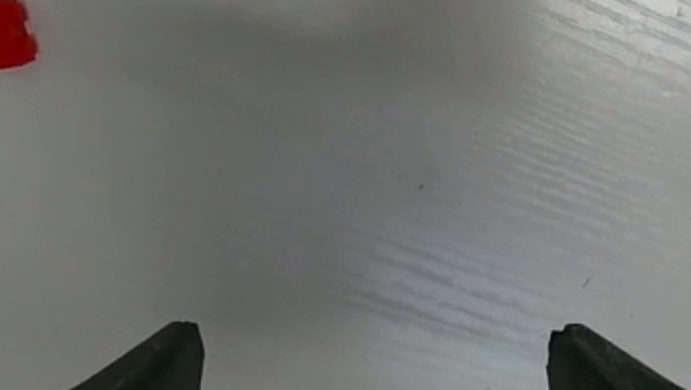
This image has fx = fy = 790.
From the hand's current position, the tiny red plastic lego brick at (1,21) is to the left.
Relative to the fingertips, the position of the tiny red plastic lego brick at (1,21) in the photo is higher.
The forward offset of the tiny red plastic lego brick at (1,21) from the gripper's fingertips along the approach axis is 75 millimeters.
